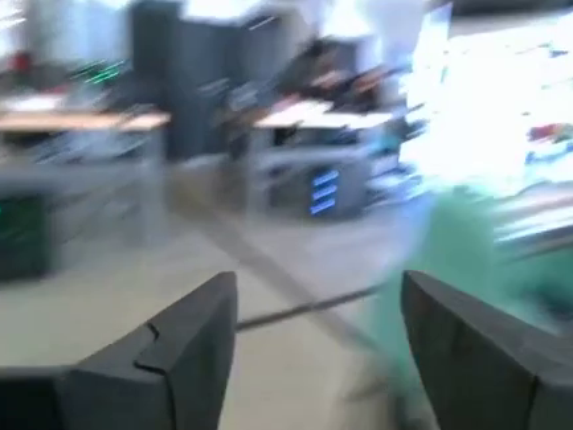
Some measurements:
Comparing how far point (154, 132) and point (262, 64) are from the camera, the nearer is point (154, 132).
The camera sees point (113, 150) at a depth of 2.76m.
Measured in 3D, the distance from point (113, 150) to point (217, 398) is 2.93m.
